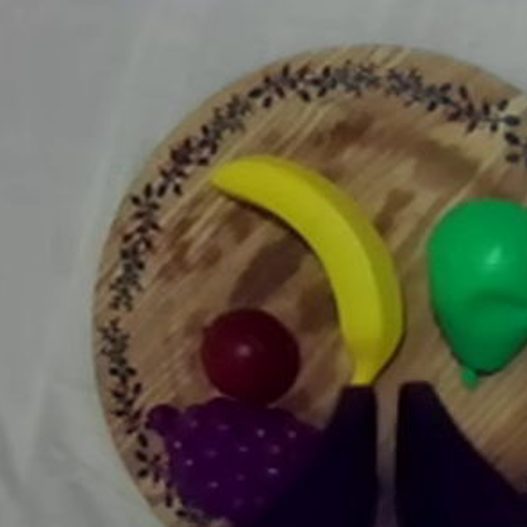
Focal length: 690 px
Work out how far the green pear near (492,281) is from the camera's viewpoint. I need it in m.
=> 0.316 metres
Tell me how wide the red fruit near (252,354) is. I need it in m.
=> 0.055 metres
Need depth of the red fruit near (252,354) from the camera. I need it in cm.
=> 35.7 centimetres
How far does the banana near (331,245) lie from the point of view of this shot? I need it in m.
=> 0.358 metres
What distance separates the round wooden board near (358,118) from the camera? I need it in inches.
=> 15.7 inches
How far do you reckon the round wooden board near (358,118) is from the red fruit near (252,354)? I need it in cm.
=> 14.9 centimetres
